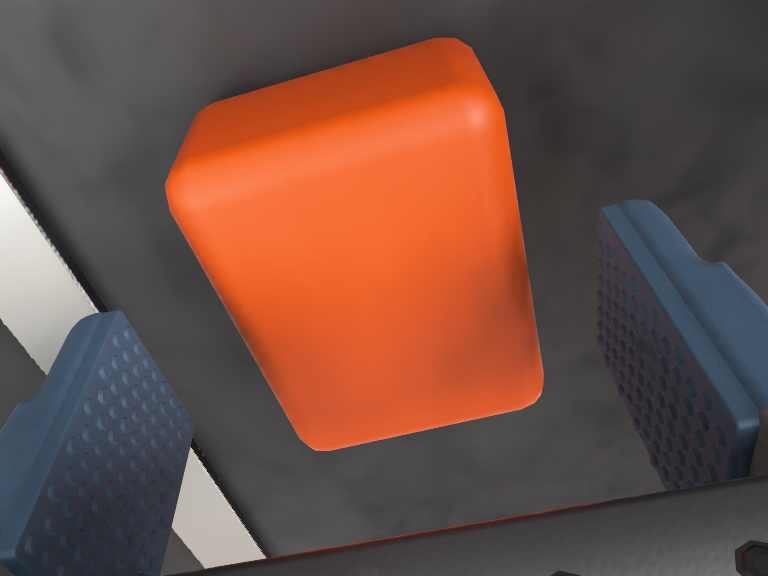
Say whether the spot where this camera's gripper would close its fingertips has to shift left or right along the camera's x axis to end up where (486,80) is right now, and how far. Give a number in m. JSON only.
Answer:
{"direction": "right", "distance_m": 0.022}

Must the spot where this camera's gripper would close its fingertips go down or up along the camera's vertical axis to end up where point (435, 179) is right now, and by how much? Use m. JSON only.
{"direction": "up", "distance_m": 0.029}

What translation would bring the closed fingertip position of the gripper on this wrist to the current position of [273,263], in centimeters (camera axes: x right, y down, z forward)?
(-2.0, -1.4, -0.6)

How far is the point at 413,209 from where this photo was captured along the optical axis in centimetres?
11.9

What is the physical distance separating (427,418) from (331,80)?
0.278 ft

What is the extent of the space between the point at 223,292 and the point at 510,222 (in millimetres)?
61

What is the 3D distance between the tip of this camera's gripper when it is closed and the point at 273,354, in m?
0.025

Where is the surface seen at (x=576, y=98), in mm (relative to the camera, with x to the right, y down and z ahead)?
(47, -46, 151)

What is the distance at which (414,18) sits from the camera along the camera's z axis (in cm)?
13.7

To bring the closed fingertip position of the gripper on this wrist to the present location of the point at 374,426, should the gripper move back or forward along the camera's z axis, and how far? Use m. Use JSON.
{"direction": "forward", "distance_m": 0.027}

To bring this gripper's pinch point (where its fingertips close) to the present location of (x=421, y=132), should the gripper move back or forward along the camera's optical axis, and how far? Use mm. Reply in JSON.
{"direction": "back", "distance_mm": 21}

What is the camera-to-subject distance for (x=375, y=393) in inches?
5.92

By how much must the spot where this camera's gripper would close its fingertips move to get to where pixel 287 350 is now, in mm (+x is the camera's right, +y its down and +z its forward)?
(-19, 6, 9)

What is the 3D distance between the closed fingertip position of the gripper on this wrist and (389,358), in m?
0.015

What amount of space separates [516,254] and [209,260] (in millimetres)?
63

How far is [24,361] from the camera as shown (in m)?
0.194

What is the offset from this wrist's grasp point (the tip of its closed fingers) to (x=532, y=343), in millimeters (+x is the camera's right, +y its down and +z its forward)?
(38, 5, 16)

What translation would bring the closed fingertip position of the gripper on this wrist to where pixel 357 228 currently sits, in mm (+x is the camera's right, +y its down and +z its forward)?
(-3, -20, -10)

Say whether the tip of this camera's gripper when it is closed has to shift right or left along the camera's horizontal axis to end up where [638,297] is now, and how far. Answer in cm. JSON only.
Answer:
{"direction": "right", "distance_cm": 4.5}

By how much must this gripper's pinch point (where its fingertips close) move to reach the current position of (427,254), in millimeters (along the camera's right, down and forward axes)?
(11, -15, -6)
